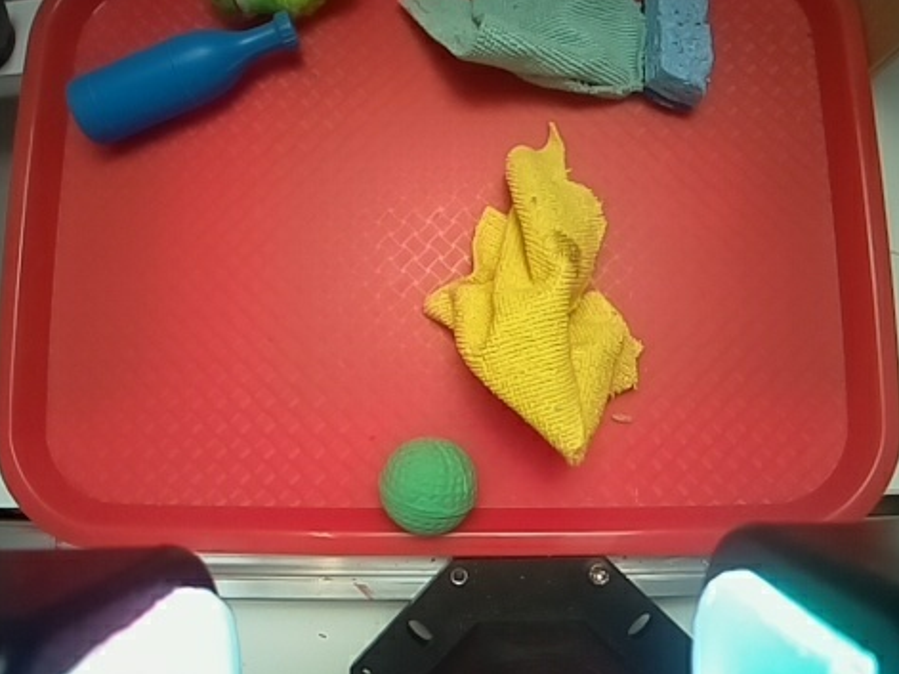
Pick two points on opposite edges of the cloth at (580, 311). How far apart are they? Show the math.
True span ≈ 9.2 cm
Opposite edges: (481, 219), (636, 363)
Span in pixels = √((636 − 481)² + (363 − 219)²) = 212 px
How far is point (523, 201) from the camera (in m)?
0.260
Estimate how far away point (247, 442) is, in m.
0.277
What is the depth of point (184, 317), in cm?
28.3
